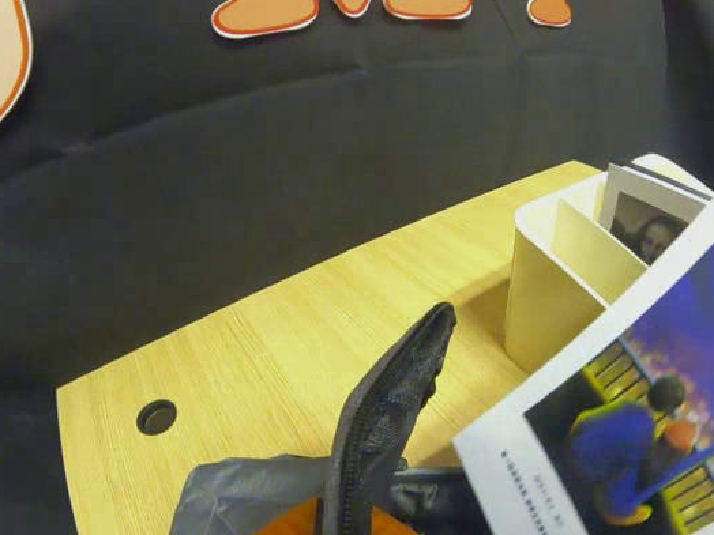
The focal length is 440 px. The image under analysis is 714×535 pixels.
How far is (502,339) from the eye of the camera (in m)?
0.512

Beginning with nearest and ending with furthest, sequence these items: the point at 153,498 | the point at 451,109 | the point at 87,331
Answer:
the point at 153,498
the point at 87,331
the point at 451,109

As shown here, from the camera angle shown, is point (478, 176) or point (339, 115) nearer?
point (339, 115)

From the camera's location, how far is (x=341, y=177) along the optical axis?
1.932 feet

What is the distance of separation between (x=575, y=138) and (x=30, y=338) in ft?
3.602

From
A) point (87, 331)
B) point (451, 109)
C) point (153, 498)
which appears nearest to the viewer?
point (153, 498)

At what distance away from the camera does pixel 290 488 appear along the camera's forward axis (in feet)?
1.111

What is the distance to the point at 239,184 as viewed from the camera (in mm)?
505

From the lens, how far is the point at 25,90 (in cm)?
29.6

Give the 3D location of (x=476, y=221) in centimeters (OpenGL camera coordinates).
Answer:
(20.7, 9.5, -73.6)

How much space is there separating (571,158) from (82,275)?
0.989 metres

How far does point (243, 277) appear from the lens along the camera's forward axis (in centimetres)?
59.6

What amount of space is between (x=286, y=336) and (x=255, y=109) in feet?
1.062

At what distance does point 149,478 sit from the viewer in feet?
1.263

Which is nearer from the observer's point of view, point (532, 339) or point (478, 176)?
point (532, 339)

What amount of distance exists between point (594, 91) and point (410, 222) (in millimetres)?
595

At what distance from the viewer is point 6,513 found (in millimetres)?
396

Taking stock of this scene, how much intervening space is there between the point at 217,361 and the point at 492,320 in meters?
0.362

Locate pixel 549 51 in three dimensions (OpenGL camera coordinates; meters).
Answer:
(0.361, 0.472, -0.666)

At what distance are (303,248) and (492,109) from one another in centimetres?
41.3

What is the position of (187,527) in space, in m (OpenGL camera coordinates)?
(-0.152, -0.263, -0.304)

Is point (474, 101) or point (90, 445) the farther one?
point (474, 101)

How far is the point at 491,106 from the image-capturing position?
0.662 metres
